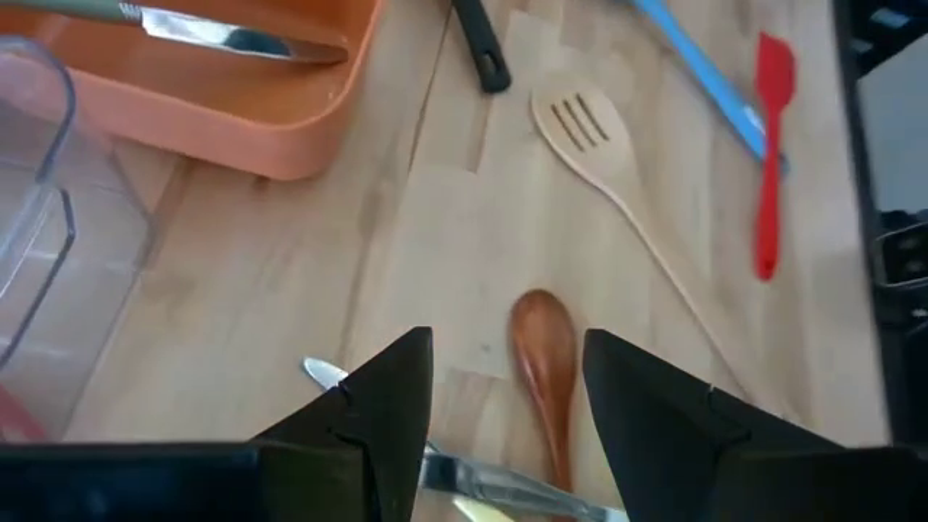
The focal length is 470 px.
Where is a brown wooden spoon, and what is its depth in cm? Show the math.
Pixel: (547, 360)
Endpoints: (532, 291), (572, 472)
Span in pixels = √((572 − 532)² + (472 − 291)²) = 185 px
Physical span ≈ 10.7 cm
Depth = focal length × physical span ÷ span in pixels = 470 × 10.7 ÷ 185 = 27.2 cm
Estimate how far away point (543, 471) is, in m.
0.27
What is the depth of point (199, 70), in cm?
29.1
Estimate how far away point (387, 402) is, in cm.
6.9
